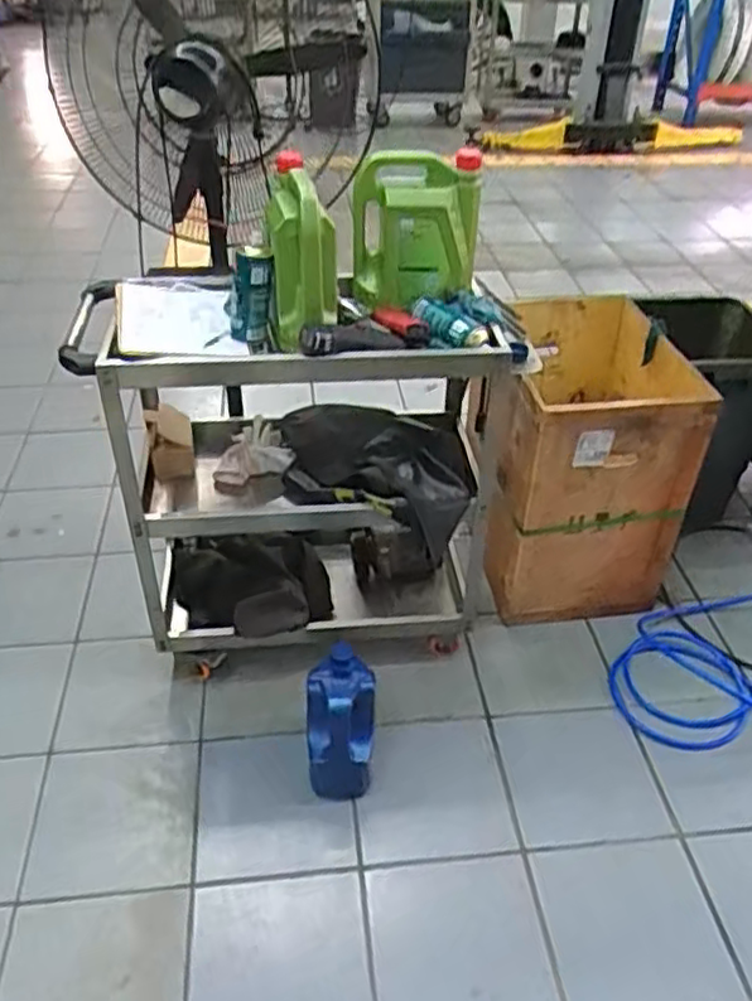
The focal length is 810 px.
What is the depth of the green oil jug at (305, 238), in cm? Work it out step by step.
Edges: (283, 150), (297, 351)
Actual span ≈ 34.8 cm
Span in the image = √((297 - 283)² + (351 - 150)²) = 201 px
Distance = focal length × actual span / span in the image = 810 × 34.8 / 201 = 140.2 cm
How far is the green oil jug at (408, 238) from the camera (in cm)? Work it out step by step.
Edges: (409, 150), (409, 308)
Actual span ≈ 29.1 cm
Span in the image = 308 - 150 = 158 px
Distance = focal length × actual span / span in the image = 810 × 29.1 / 158 = 149.2 cm
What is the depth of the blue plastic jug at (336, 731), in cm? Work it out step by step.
Edges: (340, 642), (340, 800)
Actual span ≈ 31.3 cm
Span in the image = 800 - 642 = 158 px
Distance = focal length × actual span / span in the image = 810 × 31.3 / 158 = 160.5 cm
